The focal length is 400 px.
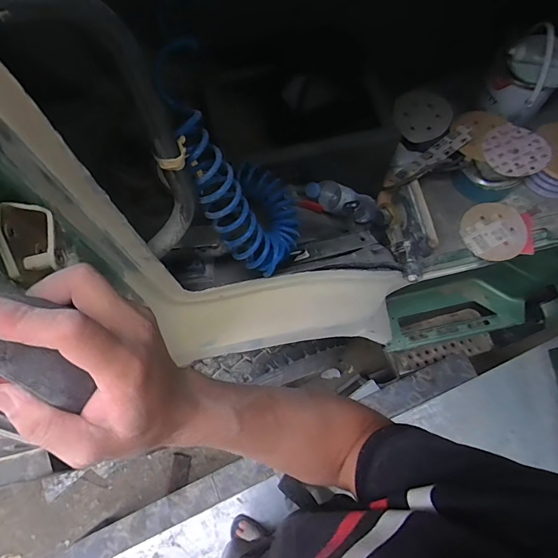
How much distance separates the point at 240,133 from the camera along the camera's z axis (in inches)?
33.17

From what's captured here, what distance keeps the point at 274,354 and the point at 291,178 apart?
2.050 ft

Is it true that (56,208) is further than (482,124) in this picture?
No

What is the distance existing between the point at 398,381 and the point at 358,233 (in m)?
0.802

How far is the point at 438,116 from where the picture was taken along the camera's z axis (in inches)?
36.48

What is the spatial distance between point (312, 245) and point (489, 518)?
595mm

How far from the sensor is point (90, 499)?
1.931 meters

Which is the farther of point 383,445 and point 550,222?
point 550,222

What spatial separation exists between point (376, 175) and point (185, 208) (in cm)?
54.8

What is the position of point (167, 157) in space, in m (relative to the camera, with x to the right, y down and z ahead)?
(-0.106, -0.117, 0.383)

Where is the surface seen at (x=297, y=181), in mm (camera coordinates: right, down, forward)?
(39, -203, 831)

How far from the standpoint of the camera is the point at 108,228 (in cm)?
37.3

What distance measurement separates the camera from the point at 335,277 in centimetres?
67.1

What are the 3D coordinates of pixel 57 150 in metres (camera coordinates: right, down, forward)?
(-0.150, -0.087, 0.271)

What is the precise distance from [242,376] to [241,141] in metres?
0.708

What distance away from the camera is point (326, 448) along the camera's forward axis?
38.0 cm

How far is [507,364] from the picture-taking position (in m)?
1.353

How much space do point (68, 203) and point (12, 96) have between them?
0.344 ft

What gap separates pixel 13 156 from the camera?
0.865 ft

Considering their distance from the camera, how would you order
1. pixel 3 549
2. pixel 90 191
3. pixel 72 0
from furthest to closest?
pixel 3 549
pixel 90 191
pixel 72 0

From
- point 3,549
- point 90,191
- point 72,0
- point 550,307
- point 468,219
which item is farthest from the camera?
point 3,549

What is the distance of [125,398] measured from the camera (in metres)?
0.225
